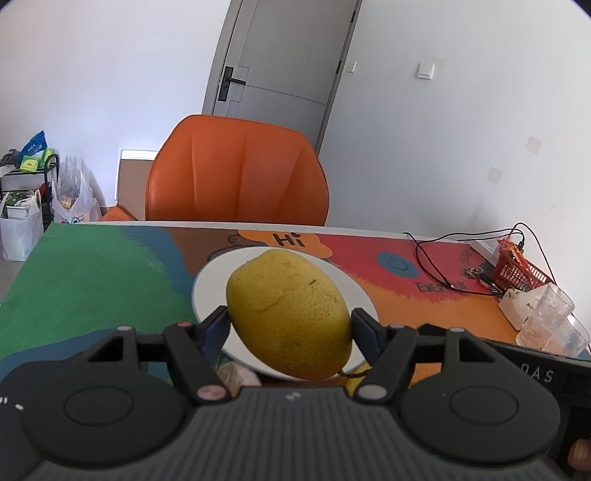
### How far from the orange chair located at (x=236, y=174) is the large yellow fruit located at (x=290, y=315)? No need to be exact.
64 centimeters

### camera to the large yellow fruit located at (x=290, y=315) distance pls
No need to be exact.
12 centimeters

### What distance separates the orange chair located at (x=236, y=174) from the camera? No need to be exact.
70 centimeters

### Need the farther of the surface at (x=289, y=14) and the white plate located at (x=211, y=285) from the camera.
the surface at (x=289, y=14)

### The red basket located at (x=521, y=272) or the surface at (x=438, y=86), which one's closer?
the red basket located at (x=521, y=272)

